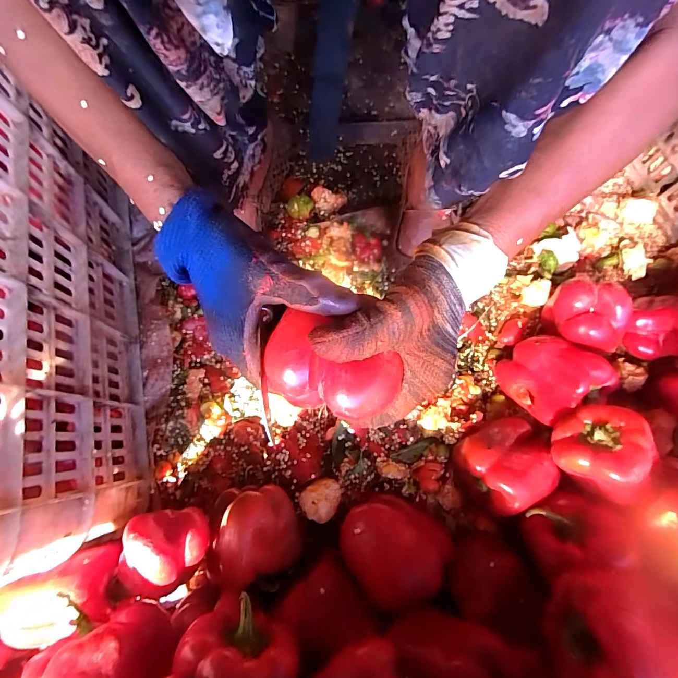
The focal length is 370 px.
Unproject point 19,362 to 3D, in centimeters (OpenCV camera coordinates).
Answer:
(-23.7, 1.8, 27.0)

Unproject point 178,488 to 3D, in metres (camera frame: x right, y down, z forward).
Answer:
(-0.179, 0.167, 0.408)

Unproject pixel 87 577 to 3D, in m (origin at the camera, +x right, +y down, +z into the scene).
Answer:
(-0.222, 0.211, 0.324)

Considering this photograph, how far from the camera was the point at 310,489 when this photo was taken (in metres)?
0.387

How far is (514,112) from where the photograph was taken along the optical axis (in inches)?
6.14

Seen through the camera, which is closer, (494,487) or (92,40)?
(92,40)

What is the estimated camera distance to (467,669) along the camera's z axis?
0.910 ft

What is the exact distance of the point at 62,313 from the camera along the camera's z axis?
1.099 feet

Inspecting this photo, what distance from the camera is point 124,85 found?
0.195m

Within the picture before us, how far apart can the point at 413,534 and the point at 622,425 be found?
0.718 ft

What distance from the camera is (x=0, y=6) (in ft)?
0.685

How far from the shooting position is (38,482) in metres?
0.279

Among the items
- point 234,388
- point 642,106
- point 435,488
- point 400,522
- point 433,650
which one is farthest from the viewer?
point 234,388

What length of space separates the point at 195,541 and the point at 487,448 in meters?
0.292

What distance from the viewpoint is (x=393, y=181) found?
541 millimetres

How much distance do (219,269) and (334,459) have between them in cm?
26.3

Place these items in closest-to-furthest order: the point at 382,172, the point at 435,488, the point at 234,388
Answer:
the point at 435,488
the point at 234,388
the point at 382,172

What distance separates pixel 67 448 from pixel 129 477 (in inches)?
3.82

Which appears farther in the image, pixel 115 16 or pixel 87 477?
pixel 87 477

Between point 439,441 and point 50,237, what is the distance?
0.450 metres

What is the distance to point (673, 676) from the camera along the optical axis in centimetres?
23.6

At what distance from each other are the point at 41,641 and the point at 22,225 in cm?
37.4

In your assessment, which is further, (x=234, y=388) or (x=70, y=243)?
(x=234, y=388)
